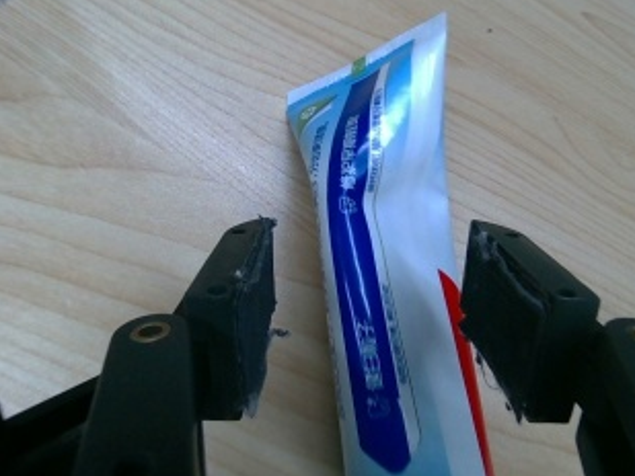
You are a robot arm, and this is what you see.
estimated depth of the toothpaste tube near 381,271 (cm): 10.9
estimated depth of the surface at 311,452 (cm): 12.8
estimated depth of the surface at 101,44 (cm): 15.2
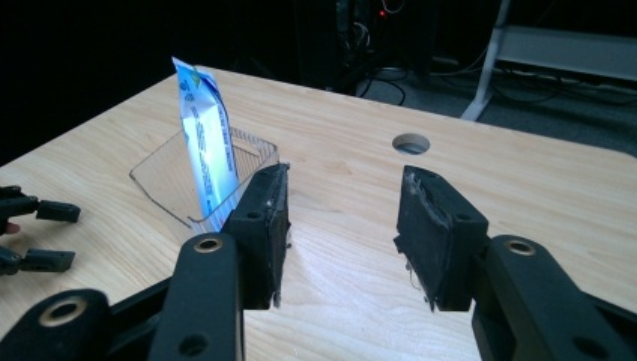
estimated depth of the bin near 170,179 (cm): 32.1
estimated depth of the surface at 199,291 (cm): 5.7
estimated depth of the surface at 606,220 (cm): 32.1
